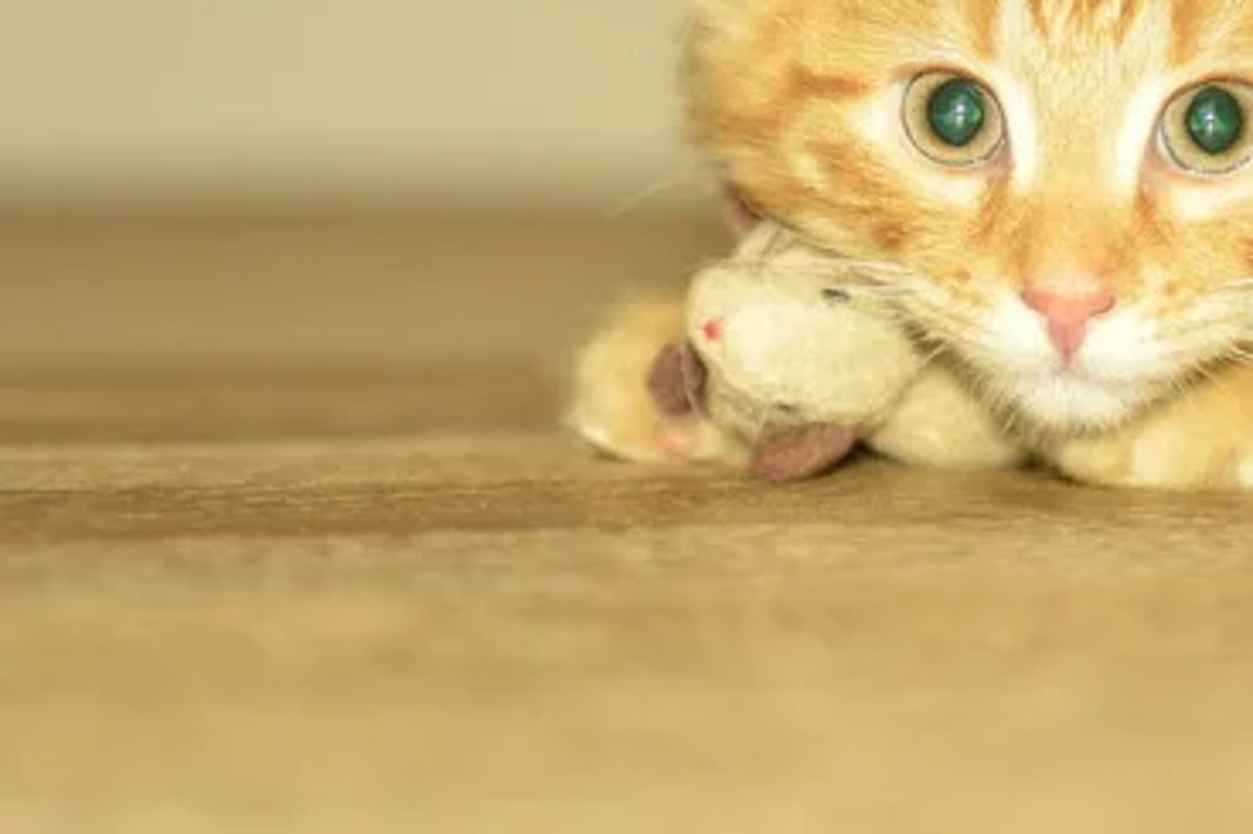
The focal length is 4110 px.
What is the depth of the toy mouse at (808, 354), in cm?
53.2
